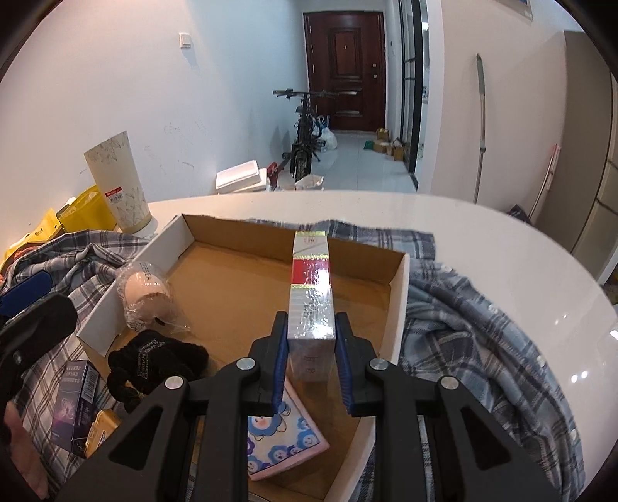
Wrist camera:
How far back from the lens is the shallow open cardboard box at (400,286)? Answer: Depth: 15.6 cm.
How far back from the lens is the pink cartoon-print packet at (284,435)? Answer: Depth: 10.3 cm.
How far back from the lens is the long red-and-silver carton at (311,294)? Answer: Depth: 12.5 cm.
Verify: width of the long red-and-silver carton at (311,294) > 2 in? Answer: no
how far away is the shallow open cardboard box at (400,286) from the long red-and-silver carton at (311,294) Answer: I get 6.9 cm.
